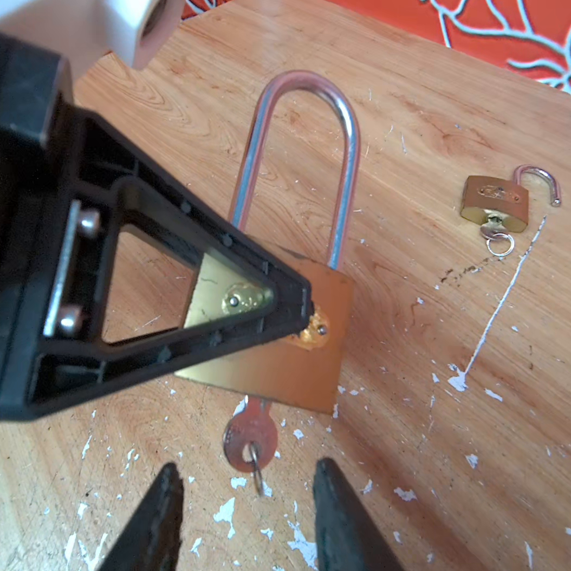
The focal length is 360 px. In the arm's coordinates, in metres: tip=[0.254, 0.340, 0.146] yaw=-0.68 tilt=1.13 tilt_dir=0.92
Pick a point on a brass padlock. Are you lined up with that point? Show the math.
Brass padlock: at (493, 198)
Spot straight below the gripper: (264, 527)
Offset right in the picture ~ 0.199 m
Offset up in the picture ~ 0.207 m
Picture right, in the arm's axes = (cos(yaw), sin(yaw)) = (cos(-0.68), sin(-0.68)) = (0.778, -0.629)
Picture up, in the arm's axes = (-sin(yaw), cos(yaw)) = (0.629, 0.778)
Move = offset right * picture right + offset up * picture up = 0.199 * (0.778, -0.629) + 0.207 * (0.629, 0.778) = (0.285, 0.036) m
Goal = tip + move = (0.254, 0.340) + (0.285, 0.036) = (0.539, 0.376) m
Distance to move = sqrt(0.285**2 + 0.036**2) = 0.287 m
Lined up (within 0.02 m)? 0.287 >= 0.02, so no
